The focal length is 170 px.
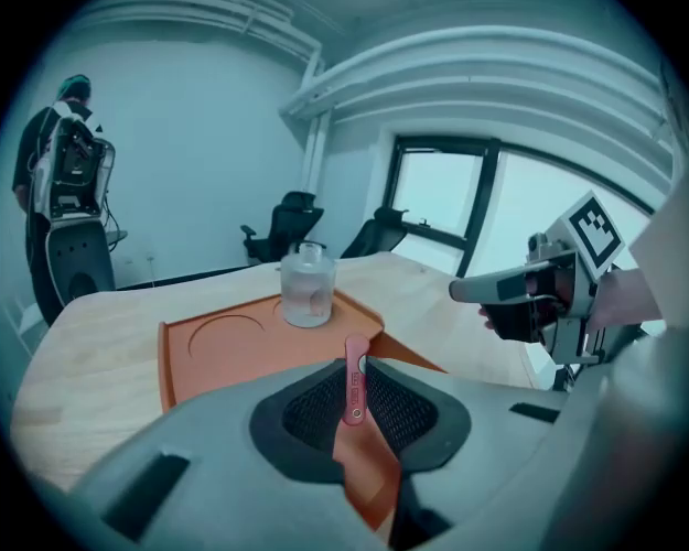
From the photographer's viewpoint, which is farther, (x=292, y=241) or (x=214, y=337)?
(x=292, y=241)

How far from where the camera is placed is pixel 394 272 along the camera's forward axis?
658 millimetres

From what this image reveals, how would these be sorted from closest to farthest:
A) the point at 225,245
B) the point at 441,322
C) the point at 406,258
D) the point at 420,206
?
the point at 441,322
the point at 406,258
the point at 420,206
the point at 225,245

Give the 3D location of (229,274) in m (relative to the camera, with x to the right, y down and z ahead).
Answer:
(-0.320, -0.002, 0.416)

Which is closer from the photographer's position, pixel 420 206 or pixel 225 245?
pixel 420 206

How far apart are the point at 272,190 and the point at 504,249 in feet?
7.82

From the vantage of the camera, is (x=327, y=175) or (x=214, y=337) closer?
(x=214, y=337)

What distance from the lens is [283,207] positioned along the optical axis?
1176mm

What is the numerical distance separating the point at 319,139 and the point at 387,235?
1.28 m

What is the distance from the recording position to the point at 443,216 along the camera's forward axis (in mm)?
1287

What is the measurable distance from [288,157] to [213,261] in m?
1.51

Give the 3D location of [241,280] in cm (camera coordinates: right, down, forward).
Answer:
(-26.9, 1.3, 40.0)

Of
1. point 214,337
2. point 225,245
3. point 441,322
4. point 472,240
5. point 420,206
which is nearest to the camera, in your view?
point 214,337

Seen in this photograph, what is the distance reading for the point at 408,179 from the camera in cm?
143.7

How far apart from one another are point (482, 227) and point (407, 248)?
27.45 inches

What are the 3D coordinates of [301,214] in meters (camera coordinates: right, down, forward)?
(-0.362, -0.514, 1.335)

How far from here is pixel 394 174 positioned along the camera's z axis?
4.832 feet

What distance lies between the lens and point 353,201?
1548 mm

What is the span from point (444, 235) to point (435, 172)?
1.919ft

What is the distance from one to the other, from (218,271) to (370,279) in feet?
6.36

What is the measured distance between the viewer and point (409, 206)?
4.885ft

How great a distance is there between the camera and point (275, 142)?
5.062 ft

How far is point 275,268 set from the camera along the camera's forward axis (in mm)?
504
